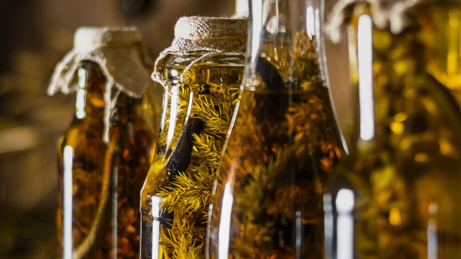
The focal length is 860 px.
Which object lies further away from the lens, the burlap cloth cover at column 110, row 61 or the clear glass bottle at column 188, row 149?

burlap cloth cover

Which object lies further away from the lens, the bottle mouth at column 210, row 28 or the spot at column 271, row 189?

bottle mouth at column 210, row 28

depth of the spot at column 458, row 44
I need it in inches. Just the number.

13.6

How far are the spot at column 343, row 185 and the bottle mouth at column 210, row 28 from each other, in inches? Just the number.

5.7

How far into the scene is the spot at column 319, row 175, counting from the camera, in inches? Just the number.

15.0

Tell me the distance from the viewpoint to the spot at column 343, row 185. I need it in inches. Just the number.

13.5

